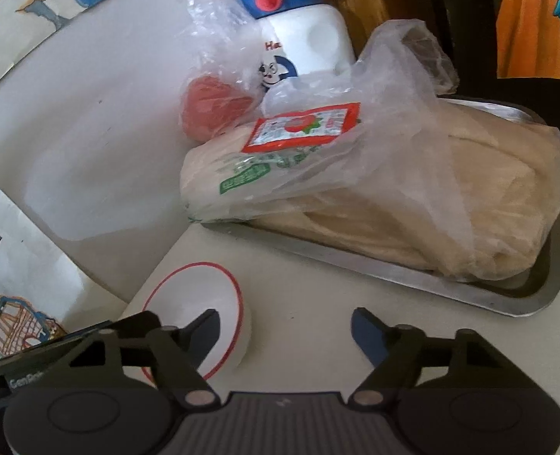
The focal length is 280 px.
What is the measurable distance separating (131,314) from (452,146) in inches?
11.25

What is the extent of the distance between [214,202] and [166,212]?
96mm

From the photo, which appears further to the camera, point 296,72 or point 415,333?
point 296,72

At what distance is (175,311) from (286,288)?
3.27 inches

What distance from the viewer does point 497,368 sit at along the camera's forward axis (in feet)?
0.18

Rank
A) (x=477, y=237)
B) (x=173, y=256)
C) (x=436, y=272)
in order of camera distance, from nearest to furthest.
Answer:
(x=477, y=237) < (x=436, y=272) < (x=173, y=256)

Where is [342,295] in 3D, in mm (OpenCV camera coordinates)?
(39, 42, 173)

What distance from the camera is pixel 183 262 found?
253 mm

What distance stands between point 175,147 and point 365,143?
0.18 m

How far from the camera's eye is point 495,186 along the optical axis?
11.3cm

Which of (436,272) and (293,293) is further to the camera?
(293,293)

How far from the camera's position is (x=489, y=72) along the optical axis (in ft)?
1.21

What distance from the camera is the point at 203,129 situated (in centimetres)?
22.3

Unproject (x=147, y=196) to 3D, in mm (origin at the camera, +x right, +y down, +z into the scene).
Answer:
(-124, -31, 249)

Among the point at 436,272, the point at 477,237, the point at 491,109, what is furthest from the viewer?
the point at 491,109

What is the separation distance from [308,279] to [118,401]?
15.4cm

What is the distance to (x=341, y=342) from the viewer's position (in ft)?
0.51

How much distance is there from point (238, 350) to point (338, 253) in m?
0.09

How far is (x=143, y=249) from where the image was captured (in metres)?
0.26

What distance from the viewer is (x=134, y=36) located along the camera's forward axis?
18.9cm

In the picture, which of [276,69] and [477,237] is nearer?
[477,237]

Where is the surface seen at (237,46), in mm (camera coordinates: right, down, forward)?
(-33, -142, 190)

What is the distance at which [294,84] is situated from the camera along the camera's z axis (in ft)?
0.64
